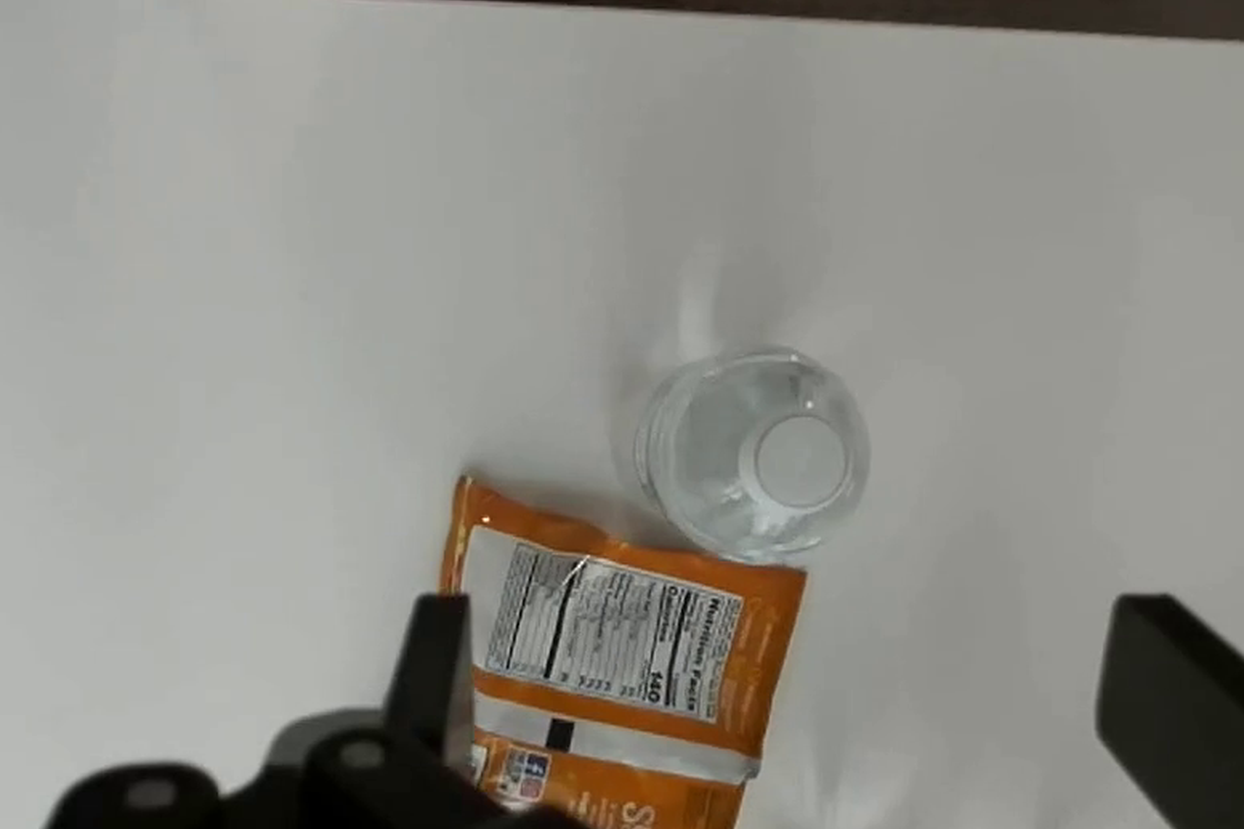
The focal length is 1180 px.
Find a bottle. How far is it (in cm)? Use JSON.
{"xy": [797, 464], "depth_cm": 30.3}
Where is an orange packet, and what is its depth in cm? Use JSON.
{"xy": [646, 642], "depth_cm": 47.2}
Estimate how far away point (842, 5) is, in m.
1.284
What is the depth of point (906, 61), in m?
0.483
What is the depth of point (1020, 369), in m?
0.494
